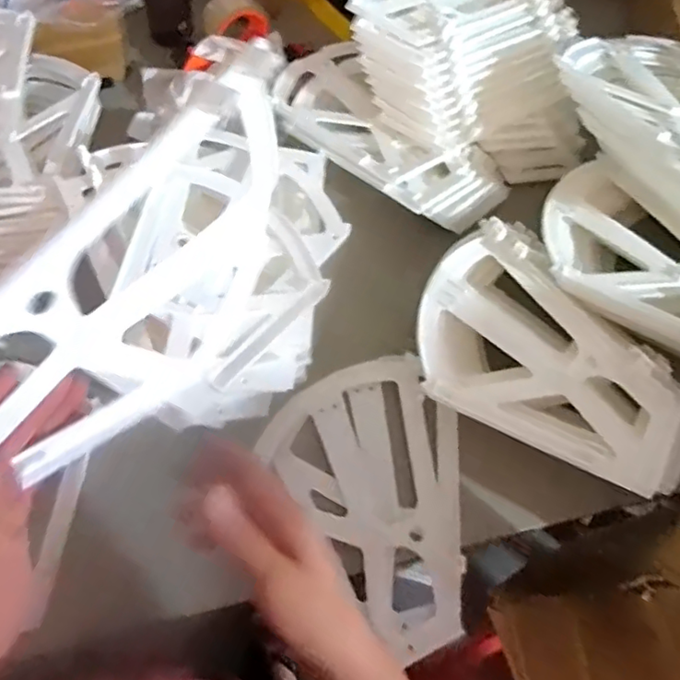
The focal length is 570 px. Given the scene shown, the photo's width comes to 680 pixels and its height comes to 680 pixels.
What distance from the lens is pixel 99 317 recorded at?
0.288 m

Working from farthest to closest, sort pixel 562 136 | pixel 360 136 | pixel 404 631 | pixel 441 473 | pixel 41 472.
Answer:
pixel 562 136, pixel 360 136, pixel 441 473, pixel 404 631, pixel 41 472

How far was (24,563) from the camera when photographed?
30.6 centimetres

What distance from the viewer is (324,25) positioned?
2.941 ft

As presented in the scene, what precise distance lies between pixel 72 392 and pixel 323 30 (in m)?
0.817

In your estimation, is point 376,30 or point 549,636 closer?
point 376,30

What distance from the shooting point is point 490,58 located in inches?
25.63

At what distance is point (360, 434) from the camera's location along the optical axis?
601 millimetres

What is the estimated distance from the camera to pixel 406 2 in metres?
0.645

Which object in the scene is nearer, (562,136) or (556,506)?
(556,506)

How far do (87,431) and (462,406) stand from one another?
33.7 cm

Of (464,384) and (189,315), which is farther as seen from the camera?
(464,384)

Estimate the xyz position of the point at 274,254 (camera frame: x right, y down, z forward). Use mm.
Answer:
(-69, -87, 561)

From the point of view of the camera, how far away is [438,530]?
575 millimetres

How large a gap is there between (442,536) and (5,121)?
568mm

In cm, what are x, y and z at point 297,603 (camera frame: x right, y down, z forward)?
(-2.8, 14.8, 34.9)

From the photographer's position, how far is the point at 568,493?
2.045ft

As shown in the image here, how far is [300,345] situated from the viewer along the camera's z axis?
561 mm

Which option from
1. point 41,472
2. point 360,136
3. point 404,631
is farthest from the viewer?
point 360,136

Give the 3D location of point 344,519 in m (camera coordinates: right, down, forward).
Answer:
(-0.002, 0.163, 0.566)

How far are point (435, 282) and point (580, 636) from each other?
439 mm

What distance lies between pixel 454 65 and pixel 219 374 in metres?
0.437

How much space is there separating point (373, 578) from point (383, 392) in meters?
0.173
